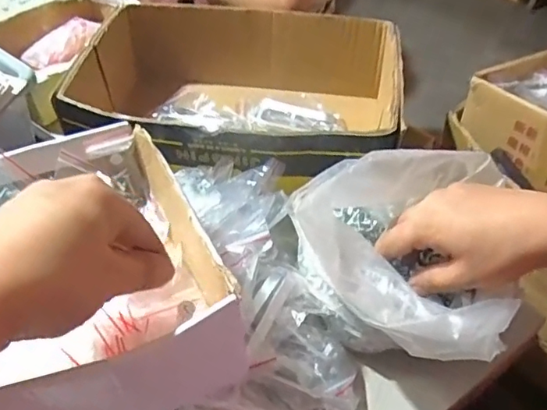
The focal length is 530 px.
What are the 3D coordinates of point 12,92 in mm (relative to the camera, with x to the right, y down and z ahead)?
(-217, -94, 437)

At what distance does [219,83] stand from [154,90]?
91 millimetres

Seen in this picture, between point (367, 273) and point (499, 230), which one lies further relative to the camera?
point (367, 273)

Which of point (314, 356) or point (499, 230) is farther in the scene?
point (314, 356)

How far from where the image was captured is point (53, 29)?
2.517 ft

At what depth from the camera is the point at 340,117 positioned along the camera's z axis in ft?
2.172

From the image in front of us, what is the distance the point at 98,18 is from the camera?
0.798 meters

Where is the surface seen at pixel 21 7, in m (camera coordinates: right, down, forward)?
(-0.421, -0.330, 0.882)

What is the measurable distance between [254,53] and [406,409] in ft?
1.542

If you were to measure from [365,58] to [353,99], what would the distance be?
5.3 centimetres

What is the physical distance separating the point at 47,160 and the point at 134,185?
69 millimetres

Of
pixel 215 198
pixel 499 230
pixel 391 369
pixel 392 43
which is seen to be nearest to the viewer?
pixel 499 230

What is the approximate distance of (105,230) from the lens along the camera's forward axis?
0.240 m

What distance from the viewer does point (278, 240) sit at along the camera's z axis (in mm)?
501

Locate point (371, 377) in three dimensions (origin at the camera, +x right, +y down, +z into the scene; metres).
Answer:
(0.080, 0.142, 0.435)

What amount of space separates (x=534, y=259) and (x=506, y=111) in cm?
29.1

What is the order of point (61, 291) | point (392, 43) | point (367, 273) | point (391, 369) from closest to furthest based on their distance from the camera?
point (61, 291)
point (367, 273)
point (391, 369)
point (392, 43)

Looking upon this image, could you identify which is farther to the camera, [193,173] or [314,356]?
[193,173]

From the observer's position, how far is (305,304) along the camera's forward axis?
0.427m

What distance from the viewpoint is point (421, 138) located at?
4.088 ft

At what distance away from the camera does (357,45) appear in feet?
2.202

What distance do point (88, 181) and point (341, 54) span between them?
0.505 meters

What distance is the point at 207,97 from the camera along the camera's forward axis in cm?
67.9
